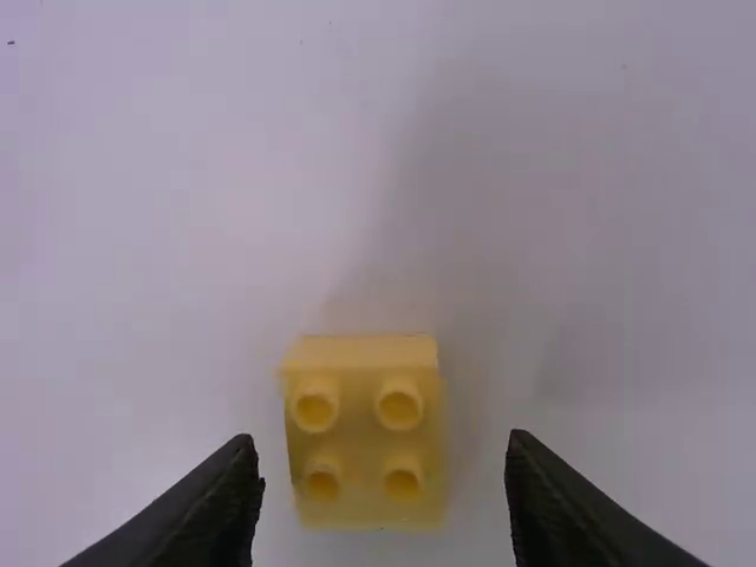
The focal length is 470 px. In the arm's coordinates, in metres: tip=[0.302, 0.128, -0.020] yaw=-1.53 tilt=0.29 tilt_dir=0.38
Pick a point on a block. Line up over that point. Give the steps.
Block: pixel (363, 396)
Where the gripper would land: (382, 458)
Offset right in the picture ≈ -0.001 m
Offset up in the picture ≈ 0.019 m
Picture right, in the arm's axes = (cos(yaw), sin(yaw)) = (cos(-1.53), sin(-1.53)) = (0.041, -0.999)
Picture up, in the arm's axes = (-sin(yaw), cos(yaw)) = (0.999, 0.041)
Move = offset right * picture right + offset up * picture up = -0.001 * (0.041, -0.999) + 0.019 * (0.999, 0.041) = (0.019, 0.002) m
Goal = tip + move = (0.302, 0.128) + (0.019, 0.002) = (0.321, 0.130) m
Distance to move = sqrt(0.019^2 + 0.002^2) = 0.019 m
Already lined up (within 0.02 m)? 0.019 < 0.02, so yes
